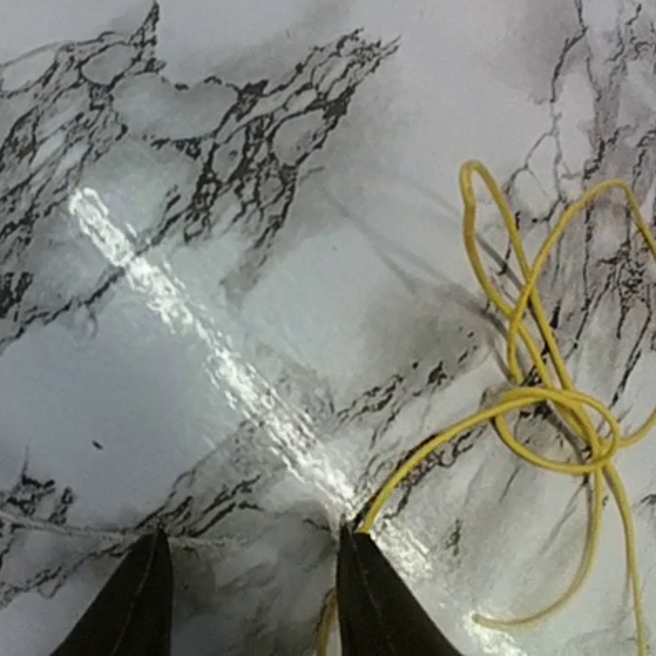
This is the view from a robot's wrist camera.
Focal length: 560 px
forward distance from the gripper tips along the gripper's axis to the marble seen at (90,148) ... 0.05 m
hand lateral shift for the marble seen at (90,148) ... left by 0.03 m
